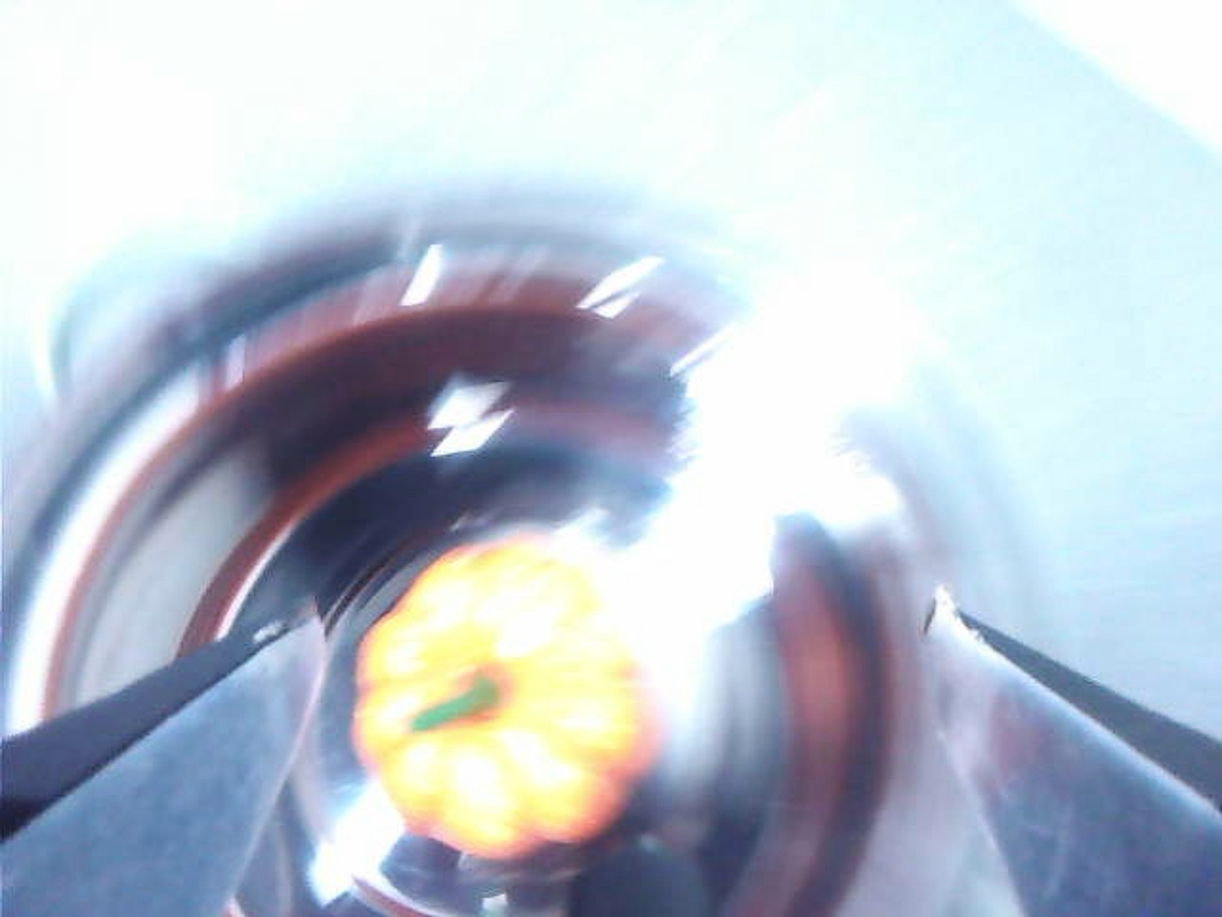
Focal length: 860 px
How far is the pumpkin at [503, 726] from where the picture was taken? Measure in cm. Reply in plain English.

About 22.7 cm.

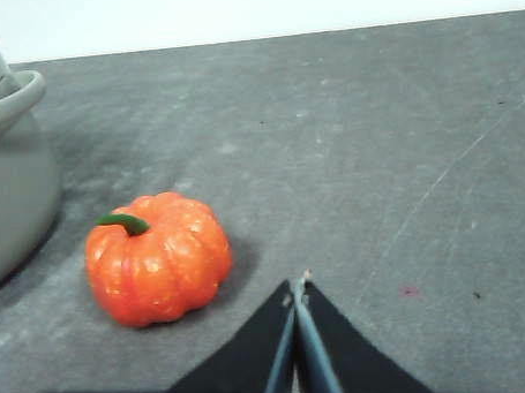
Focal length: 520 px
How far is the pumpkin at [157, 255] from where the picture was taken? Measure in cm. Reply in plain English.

About 27.6 cm.

